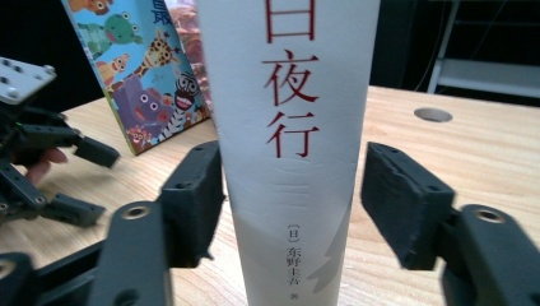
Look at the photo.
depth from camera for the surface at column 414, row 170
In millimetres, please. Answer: ~80 mm
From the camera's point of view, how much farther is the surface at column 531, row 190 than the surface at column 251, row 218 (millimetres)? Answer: ~174 mm
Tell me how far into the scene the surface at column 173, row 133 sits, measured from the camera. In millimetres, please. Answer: ~380 mm
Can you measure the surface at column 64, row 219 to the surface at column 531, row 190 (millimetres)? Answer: ~416 mm
